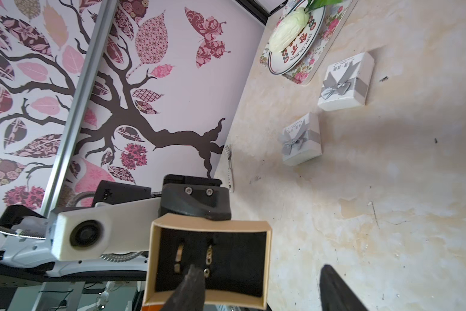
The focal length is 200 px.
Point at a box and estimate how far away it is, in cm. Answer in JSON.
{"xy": [348, 75], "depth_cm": 32.6}
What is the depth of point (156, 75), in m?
0.662
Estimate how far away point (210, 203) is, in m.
0.206
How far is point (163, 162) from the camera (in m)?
0.730
